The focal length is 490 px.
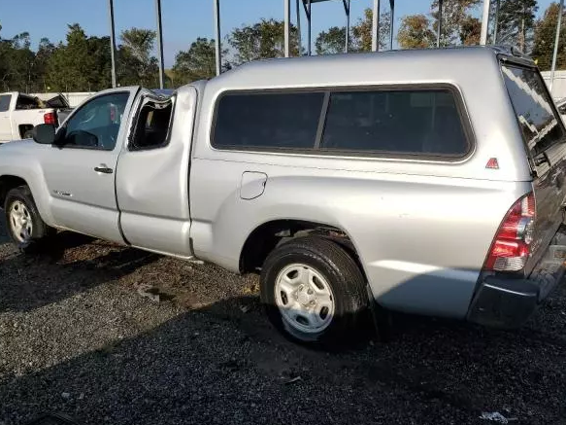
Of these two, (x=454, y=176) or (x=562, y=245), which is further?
(x=562, y=245)

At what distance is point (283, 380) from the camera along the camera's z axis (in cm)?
315

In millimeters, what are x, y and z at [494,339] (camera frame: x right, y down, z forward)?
(1568, 942, 3618)

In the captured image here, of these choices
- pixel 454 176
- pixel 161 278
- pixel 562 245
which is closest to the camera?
pixel 454 176

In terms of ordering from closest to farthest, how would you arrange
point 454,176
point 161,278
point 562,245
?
point 454,176, point 562,245, point 161,278

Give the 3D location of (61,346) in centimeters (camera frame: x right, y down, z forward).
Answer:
(-162, 98, 357)

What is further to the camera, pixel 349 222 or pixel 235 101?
pixel 235 101

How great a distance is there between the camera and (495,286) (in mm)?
2681

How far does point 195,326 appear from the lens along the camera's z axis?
3899 millimetres

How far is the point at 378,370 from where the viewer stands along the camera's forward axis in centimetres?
326

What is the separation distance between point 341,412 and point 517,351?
148 centimetres

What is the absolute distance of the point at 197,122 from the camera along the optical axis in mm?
3870

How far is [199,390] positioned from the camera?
9.95ft

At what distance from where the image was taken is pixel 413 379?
3.14 metres

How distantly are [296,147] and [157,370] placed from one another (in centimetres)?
177

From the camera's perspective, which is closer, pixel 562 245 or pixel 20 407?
pixel 20 407

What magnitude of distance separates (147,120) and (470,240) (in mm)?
3151

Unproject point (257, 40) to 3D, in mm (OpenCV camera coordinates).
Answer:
(-1874, -12755, 36591)

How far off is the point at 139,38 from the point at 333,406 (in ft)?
164

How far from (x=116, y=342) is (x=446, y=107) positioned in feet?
9.22

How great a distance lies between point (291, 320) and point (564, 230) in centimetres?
219

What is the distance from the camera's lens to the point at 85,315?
13.4ft

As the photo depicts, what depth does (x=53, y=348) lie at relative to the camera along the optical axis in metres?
3.54
